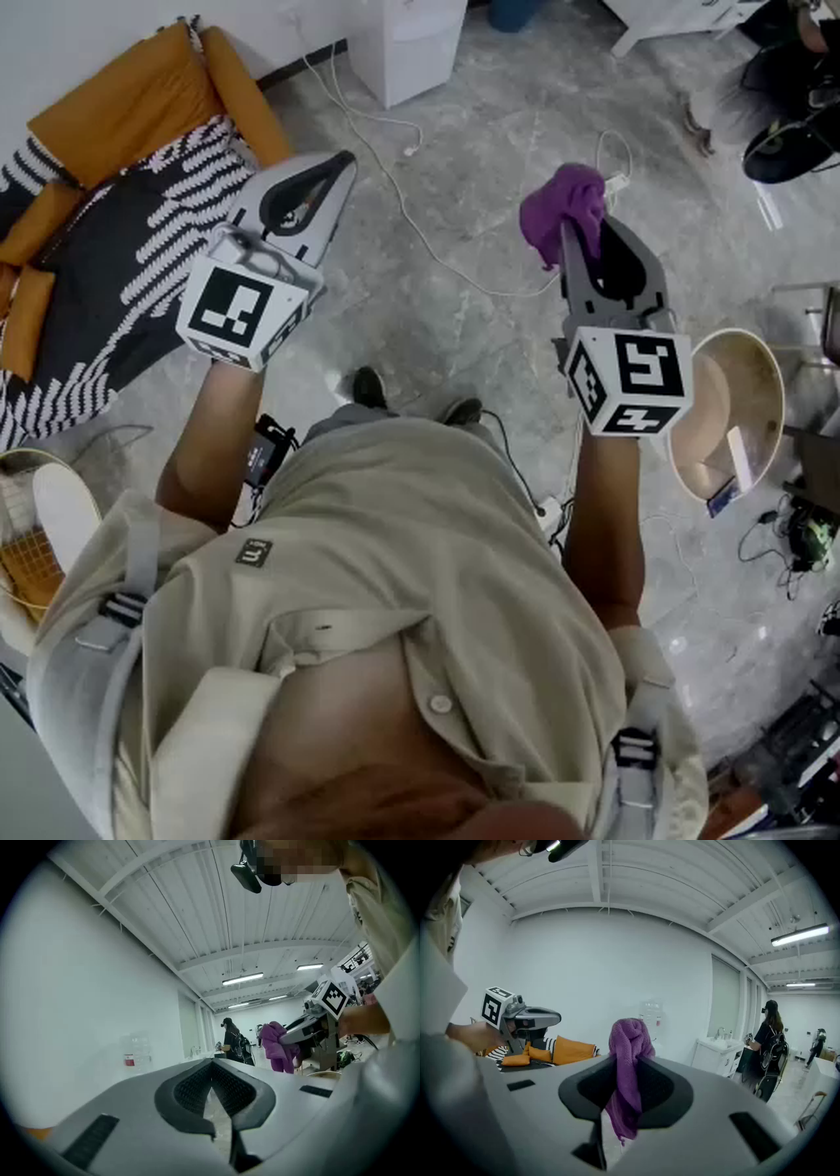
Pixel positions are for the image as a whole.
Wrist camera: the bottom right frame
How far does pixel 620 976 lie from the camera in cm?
134.6

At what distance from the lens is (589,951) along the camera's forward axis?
1264 millimetres

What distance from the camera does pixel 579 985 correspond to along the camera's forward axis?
1251 millimetres

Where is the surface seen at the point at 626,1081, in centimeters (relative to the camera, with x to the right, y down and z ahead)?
(-0.5, 7.8, 9.1)

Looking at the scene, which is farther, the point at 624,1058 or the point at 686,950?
the point at 686,950

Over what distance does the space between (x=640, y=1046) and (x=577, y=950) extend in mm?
1645

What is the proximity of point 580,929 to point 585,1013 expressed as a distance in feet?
4.364

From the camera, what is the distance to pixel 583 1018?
126.8cm

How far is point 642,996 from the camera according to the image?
4.612 feet

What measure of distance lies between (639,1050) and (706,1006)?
2.091 m

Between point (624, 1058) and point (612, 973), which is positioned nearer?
point (624, 1058)

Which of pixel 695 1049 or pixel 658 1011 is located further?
pixel 695 1049

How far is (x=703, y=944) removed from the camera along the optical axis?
1.605 metres

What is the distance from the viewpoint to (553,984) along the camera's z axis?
118.2 centimetres

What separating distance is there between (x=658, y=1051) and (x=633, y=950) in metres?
1.432

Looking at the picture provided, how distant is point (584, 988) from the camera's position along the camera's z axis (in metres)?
1.264

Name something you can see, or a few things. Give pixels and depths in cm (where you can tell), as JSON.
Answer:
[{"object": "water dispenser", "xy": [651, 1016]}, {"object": "purple cloth", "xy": [628, 1040], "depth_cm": 10.2}]

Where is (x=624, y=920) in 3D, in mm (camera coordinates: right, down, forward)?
(-103, -1467, 1340)
